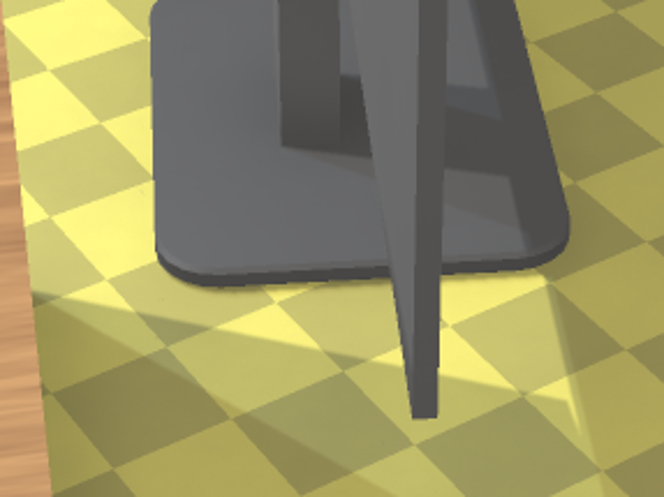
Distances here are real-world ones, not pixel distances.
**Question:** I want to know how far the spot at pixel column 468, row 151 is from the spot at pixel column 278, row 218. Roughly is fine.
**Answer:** 9 centimetres

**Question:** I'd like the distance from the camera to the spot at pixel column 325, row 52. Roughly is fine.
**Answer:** 99 centimetres

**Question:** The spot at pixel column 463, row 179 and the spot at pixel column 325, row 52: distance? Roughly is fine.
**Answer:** 8 centimetres

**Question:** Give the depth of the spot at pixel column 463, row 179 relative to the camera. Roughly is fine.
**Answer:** 100 centimetres

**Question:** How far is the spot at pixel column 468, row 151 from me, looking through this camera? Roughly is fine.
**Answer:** 102 centimetres

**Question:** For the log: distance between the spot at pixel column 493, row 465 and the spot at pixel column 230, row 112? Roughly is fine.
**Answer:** 24 centimetres

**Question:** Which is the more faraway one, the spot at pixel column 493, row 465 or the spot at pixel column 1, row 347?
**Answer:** the spot at pixel column 493, row 465

